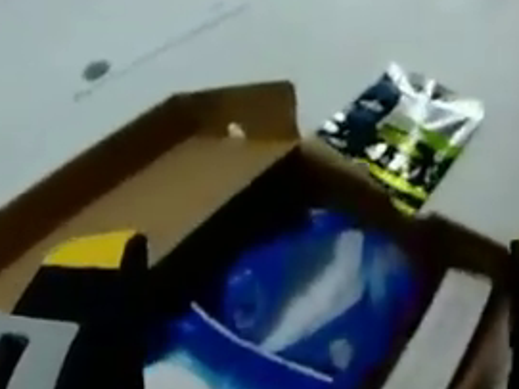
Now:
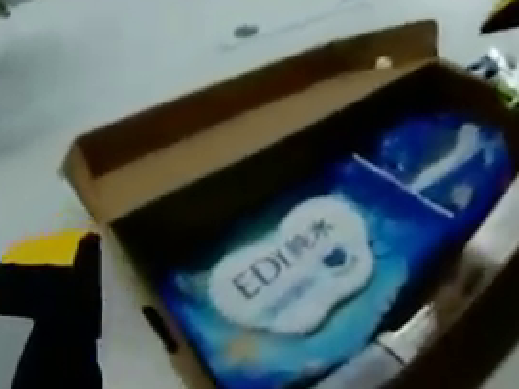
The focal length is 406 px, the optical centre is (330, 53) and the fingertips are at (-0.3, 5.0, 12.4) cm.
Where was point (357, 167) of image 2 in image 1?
[197, 323]
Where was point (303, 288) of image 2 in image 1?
out of view
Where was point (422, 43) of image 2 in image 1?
[278, 115]
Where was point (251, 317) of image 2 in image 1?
out of view
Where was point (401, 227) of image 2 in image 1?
out of view
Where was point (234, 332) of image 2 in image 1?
out of view
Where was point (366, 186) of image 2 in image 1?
[213, 348]
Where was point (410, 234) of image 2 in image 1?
out of view
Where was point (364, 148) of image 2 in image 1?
[206, 292]
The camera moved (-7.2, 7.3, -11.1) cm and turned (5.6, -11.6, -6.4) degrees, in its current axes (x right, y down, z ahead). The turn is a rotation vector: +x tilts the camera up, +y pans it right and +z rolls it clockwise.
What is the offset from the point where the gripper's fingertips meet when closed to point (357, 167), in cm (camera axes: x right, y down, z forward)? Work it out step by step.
Same point in image 1: (197, 323)
Lens distortion: too large to triangulate
Depth ≈ 28.5 cm
Right of the camera ≈ 1.9 cm
Down from the camera ≈ 8.3 cm
Offset = (right, down, depth) - fingertips = (1.9, 8.3, 28.5) - (-0.3, 5.0, 12.4) = (2.2, 3.3, 16.1) cm
If I closed now, would that point be between the fingertips? no
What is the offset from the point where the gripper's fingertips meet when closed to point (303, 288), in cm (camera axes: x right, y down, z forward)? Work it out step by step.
Same point in image 1: out of view, so can't triangulate
Depth ≈ 20.9 cm
Right of the camera ≈ -1.6 cm
Down from the camera ≈ 13.8 cm
Offset = (right, down, depth) - fingertips = (-1.6, 13.8, 20.9) - (-0.3, 5.0, 12.4) = (-1.3, 8.8, 8.5) cm
If I closed now, would that point be between the fingertips? no
